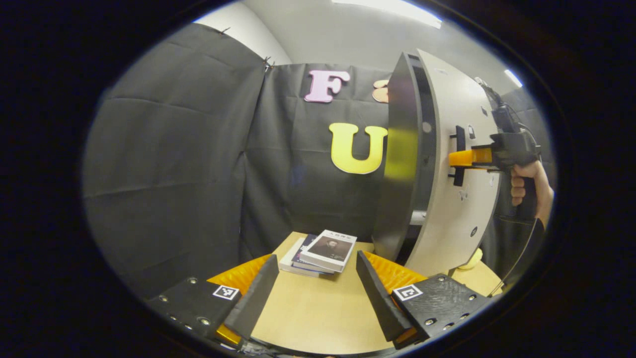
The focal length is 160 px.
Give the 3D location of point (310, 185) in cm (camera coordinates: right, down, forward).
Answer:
(-4.4, 2.7, 99.0)

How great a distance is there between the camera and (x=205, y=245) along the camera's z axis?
65.0 cm

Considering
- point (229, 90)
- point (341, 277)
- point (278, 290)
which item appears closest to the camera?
point (278, 290)

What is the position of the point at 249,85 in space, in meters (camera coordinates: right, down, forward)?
(-0.489, -0.778, 0.868)

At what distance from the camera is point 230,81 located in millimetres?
695

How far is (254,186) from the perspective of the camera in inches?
39.20

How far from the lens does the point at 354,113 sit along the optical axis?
942 mm

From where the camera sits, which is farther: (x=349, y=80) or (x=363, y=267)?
(x=349, y=80)

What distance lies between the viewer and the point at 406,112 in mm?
436

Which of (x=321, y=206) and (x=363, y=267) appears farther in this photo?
(x=321, y=206)

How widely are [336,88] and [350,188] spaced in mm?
807

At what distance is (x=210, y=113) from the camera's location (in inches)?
25.40

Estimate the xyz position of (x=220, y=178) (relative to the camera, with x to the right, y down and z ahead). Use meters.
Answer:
(-0.552, -0.020, 0.785)

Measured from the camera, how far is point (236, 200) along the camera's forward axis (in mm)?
909

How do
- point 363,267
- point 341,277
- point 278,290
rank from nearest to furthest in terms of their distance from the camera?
point 363,267
point 278,290
point 341,277

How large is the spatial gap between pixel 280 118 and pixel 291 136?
7.15 inches

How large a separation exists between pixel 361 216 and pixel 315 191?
0.347 metres

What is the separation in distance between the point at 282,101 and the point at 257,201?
0.810 meters

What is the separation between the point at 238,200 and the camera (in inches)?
36.31

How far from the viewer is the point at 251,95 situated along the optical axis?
91.0cm

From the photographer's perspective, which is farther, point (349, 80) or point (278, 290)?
point (349, 80)

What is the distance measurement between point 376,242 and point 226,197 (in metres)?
0.861

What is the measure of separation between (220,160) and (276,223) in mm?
585
